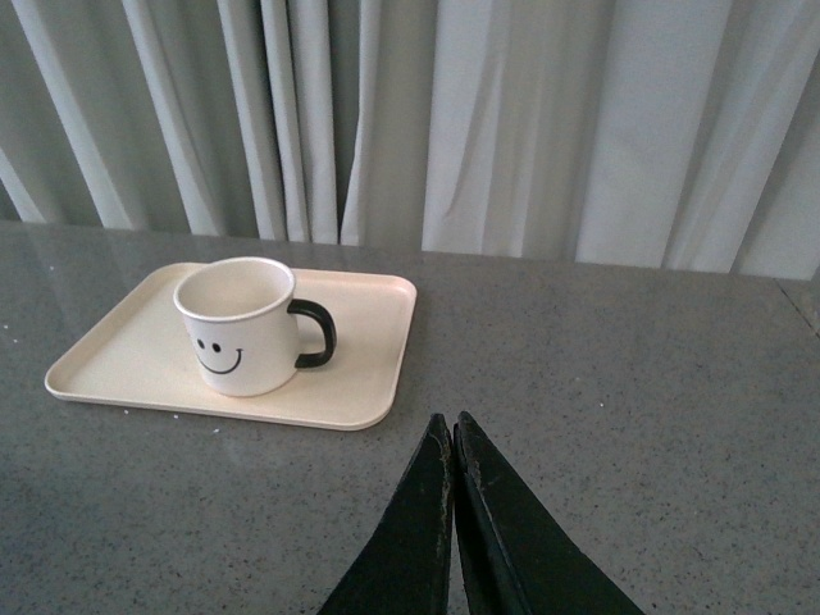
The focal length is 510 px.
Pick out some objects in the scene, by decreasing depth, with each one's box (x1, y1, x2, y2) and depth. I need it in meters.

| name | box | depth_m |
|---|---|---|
| white curtain | [0, 0, 820, 279] | 0.510 |
| beige tray | [45, 263, 416, 430] | 0.484 |
| white smiley mug | [173, 258, 336, 396] | 0.400 |

